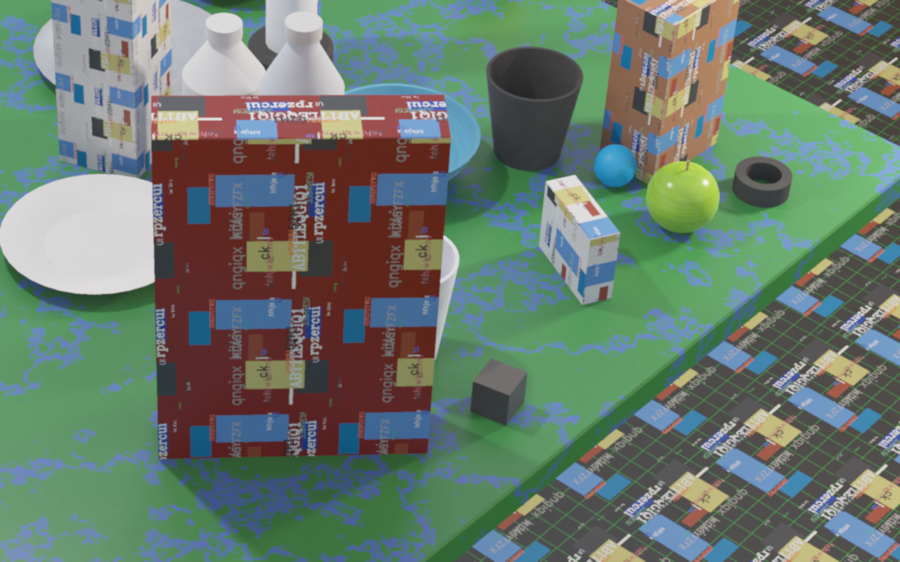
I need to know if the ball @ x=615, y=165 is closer than 4 m to the camera.
Answer:
yes
How long would a straight line from point x=593, y=86 to the box @ x=579, y=239 be? Give it in m. Roughly is fine.
Answer:
About 0.3 m, straight-line.
Guess how far point x=619, y=460 is from the lens. Give it in m. Roughly is fine.
Answer:
About 2.8 m from the camera.
how about point x=667, y=548, is it farther than 7 m from the camera
Answer:
no
What's the distance to the box @ x=579, y=239 from the camera position? Give it in m. Roughly is fine.
Answer:
It's roughly 1.9 m from the lens.
Which of point x=863, y=10 and the cube @ x=498, y=391 is at the front, depth-wise?
Answer:
the cube @ x=498, y=391
Between the cube @ x=498, y=391 and the ball @ x=615, y=165, what's the distance? Give it in m. Roughly is fine.
Answer:
Roughly 0.3 m.
How far away from the viewer does point x=657, y=341 sit? Give it in m. Roughly is fine.
Answer:
About 1.9 m from the camera.
